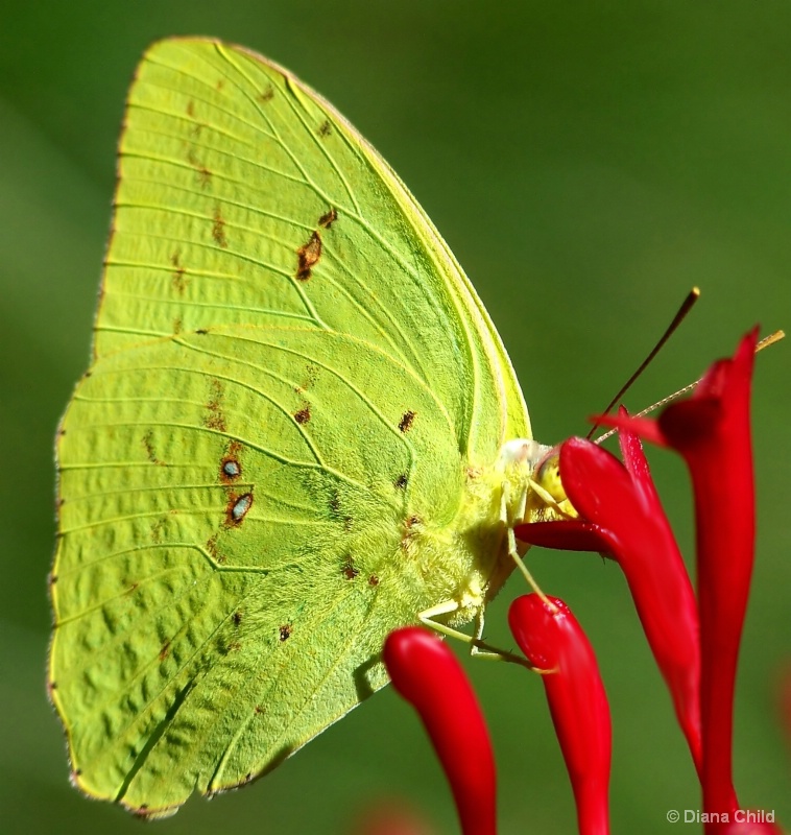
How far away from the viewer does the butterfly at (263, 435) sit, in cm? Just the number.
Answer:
11.2
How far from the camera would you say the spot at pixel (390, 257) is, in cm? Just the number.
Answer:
10.8
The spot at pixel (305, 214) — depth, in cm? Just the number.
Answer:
10.9
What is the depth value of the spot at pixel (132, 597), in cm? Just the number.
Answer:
11.1
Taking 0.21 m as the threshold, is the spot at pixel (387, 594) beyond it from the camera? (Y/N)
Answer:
N.
